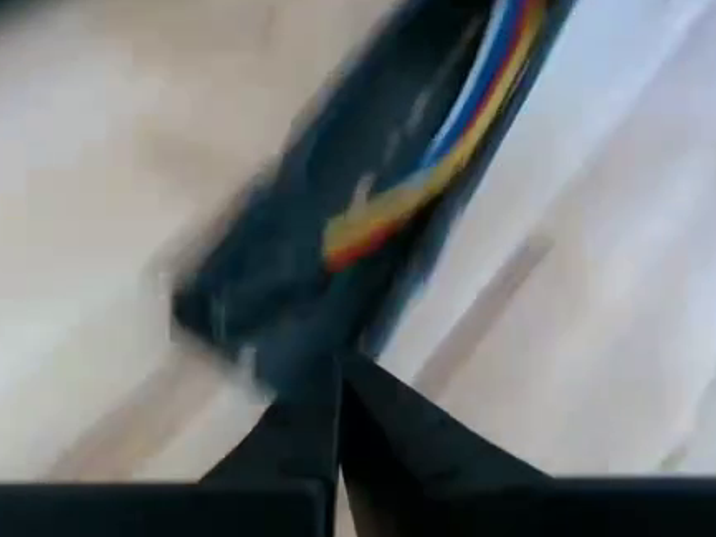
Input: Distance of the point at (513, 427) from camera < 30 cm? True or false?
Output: true
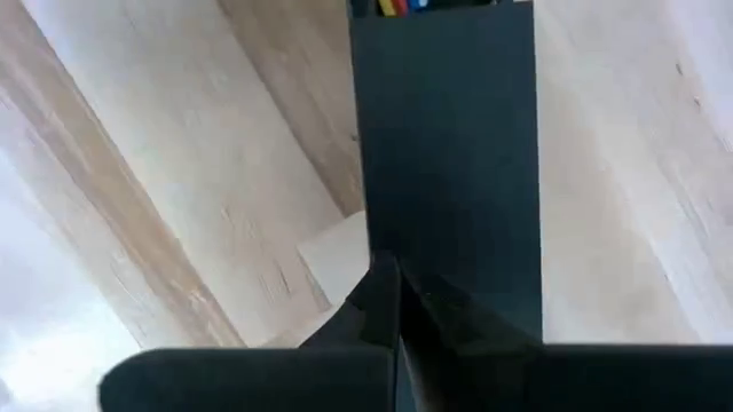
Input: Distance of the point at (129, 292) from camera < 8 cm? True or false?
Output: false
